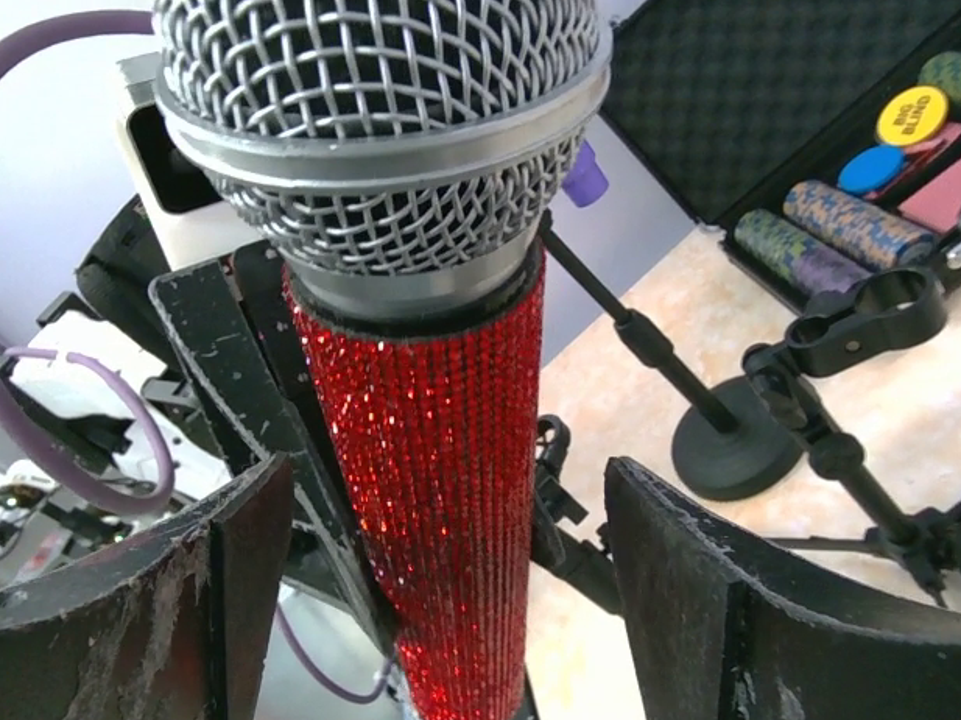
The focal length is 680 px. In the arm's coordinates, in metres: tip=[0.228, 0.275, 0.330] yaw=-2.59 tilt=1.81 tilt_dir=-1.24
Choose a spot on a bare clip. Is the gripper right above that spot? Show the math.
Bare clip: pixel (882, 307)
Spot straight below the gripper: below the picture
Gap right in the picture ~ 0.114 m
Gap up in the picture ~ 0.118 m
Picture right, in the arm's axes = (cos(yaw), sin(yaw)) = (cos(-2.59), sin(-2.59)) = (-0.852, -0.524)
Picture up, in the arm's axes = (-sin(yaw), cos(yaw)) = (0.524, -0.852)
Move = gap right * picture right + gap up * picture up = 0.114 * (-0.852, -0.524) + 0.118 * (0.524, -0.852) = (-0.035, -0.160) m
Target = tip + move = (0.228, 0.275) + (-0.035, -0.160) = (0.193, 0.115) m
Distance to move = sqrt((-0.035)**2 + (-0.160)**2) = 0.164 m
Lined up (within 0.02 m)? 0.164 >= 0.02, so no
